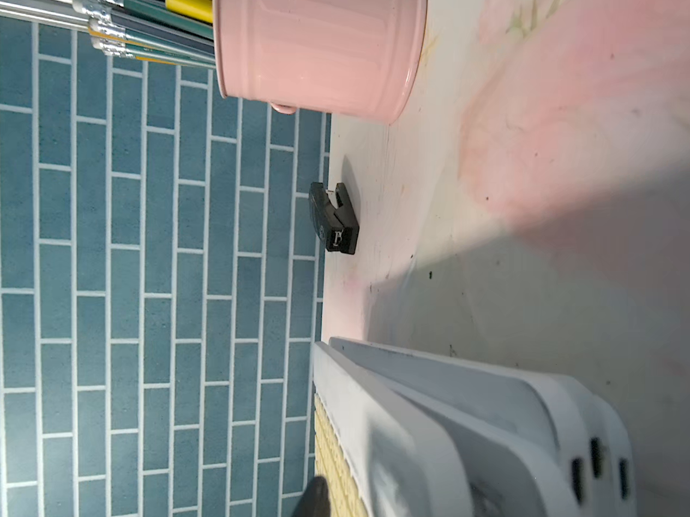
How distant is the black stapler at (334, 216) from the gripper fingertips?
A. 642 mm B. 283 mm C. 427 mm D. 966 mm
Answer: B.
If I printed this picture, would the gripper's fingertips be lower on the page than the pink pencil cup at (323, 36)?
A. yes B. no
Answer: A.
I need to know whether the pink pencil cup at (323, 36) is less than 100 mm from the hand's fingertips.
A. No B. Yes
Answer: A.
